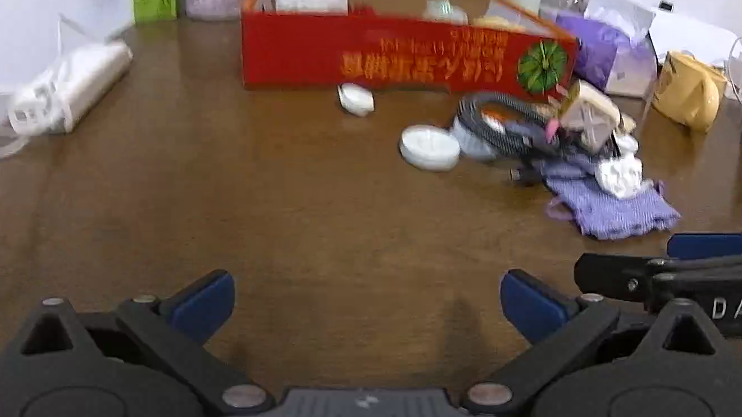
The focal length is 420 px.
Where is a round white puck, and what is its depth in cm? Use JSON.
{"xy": [429, 147], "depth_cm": 27.7}
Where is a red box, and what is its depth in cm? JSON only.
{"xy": [383, 44], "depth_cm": 34.7}
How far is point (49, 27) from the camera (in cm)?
62.2
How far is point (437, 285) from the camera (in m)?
0.188
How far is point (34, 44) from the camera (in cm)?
63.3
